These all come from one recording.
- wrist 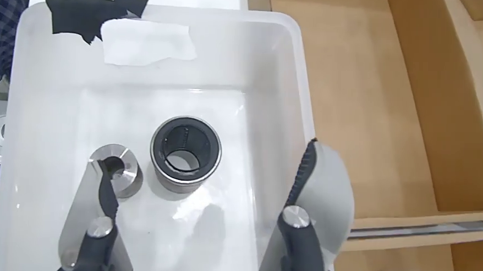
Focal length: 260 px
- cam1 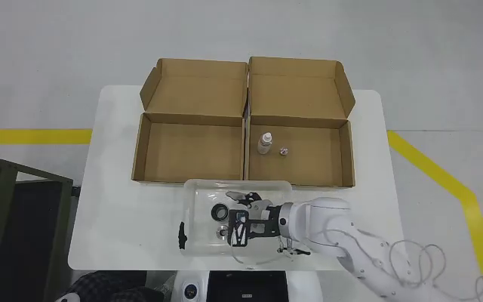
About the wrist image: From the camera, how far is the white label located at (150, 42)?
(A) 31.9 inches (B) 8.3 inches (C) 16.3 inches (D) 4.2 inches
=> B
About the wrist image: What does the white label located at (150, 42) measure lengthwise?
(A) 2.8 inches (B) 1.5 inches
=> A
